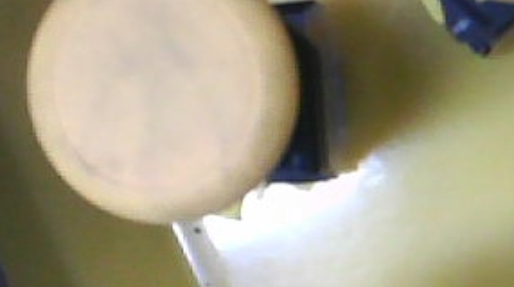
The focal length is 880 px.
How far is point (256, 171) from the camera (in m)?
0.12
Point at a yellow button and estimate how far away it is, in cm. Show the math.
Location: (162, 61)
Edge pixels: (29, 87), (297, 87)
Size in pixels = 297 − 29 = 268 px
Actual size ≈ 3.8 cm
Distance = focal length × actual size / size in pixels = 880 × 3.8 / 268 = 12.5 cm
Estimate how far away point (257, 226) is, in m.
0.20
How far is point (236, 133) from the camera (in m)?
0.12
